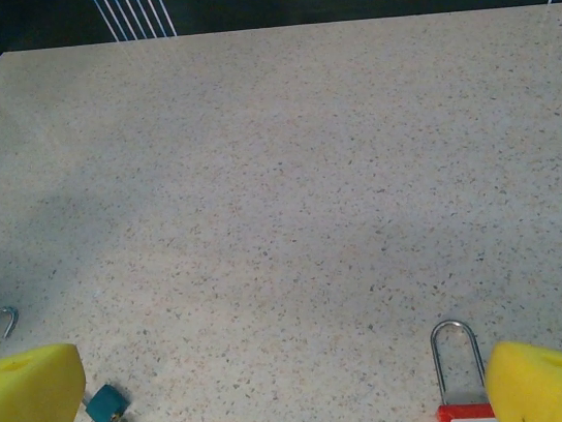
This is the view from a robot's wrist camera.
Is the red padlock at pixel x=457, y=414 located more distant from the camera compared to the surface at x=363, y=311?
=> Nope.
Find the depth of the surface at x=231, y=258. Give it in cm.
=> About 36.9cm.
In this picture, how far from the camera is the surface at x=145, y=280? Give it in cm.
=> About 37.6cm.
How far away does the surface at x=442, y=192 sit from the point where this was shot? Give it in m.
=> About 0.358m.
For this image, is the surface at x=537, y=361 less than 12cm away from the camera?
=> Yep.
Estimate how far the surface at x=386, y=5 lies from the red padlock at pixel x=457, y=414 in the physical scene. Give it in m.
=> About 0.475m.
